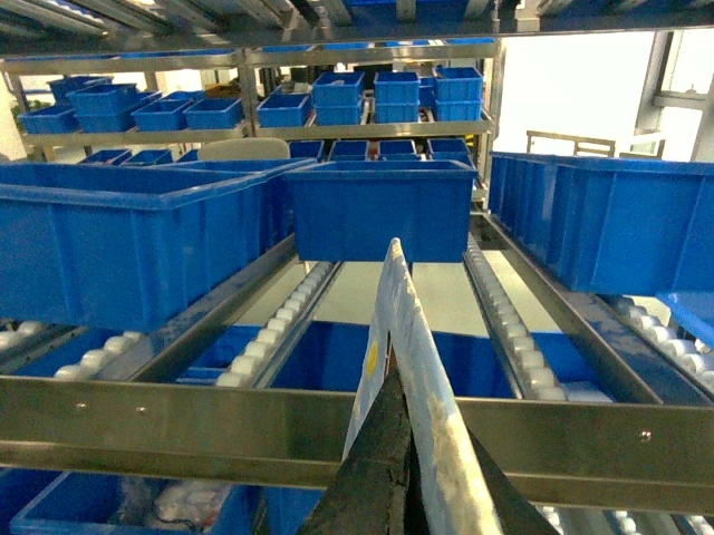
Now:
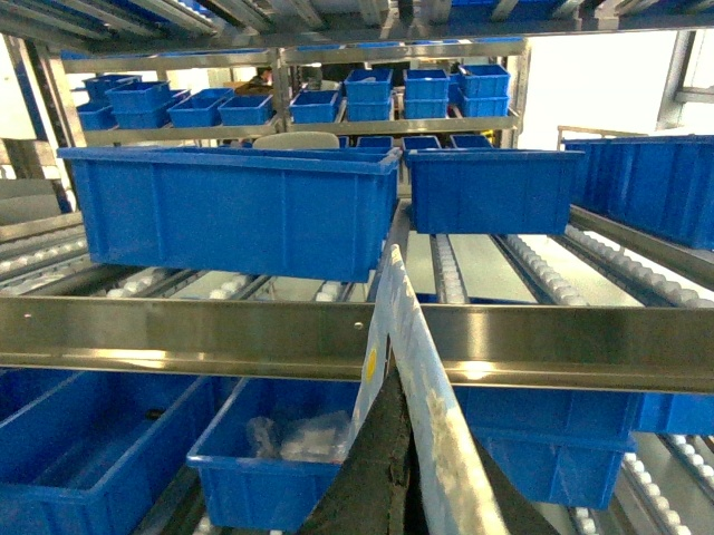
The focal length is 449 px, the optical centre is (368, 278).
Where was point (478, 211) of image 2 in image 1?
[363, 235]
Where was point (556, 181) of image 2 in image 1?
[444, 203]
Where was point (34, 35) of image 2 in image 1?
out of view
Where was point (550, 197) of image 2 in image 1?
[439, 221]
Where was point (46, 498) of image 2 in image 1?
out of view
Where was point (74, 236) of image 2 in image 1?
out of view
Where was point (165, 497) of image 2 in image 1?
out of view
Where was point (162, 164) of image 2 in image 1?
out of view
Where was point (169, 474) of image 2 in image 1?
out of view
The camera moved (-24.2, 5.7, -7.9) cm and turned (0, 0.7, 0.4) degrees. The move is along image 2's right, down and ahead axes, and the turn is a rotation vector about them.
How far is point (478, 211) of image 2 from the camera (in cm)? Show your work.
Same point in image 1: (363, 235)
Lens distortion: small
Corrected for the turn = (363, 235) rotated by (0, -0.7, -0.4) degrees = (357, 235)
Shift in x = 357 - 478 = -121 px
Pixels from centre = 357 - 368 = -11 px
Depth = (focal length · move right - pixels from centre · move ahead) / shift = (449 · (-24.2) - (-11) · (-7.9)) / (-121) = (-10865.8 - 86.9) / (-121) = -10952.7 / (-121) = 90.5 cm
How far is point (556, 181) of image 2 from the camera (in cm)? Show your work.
Same point in image 1: (444, 203)
Lens distortion: small
Corrected for the turn = (444, 203) rotated by (0, -0.7, -0.4) degrees = (438, 203)
Shift in x = 438 - 556 = -118 px
Pixels from centre = 438 - 368 = 70 px
Depth = (focal length · move right - pixels from centre · move ahead) / shift = (449 · (-24.2) - 70 · (-7.9)) / (-118) = (-10865.8 - (-553)) / (-118) = -10312.8 / (-118) = 87.4 cm
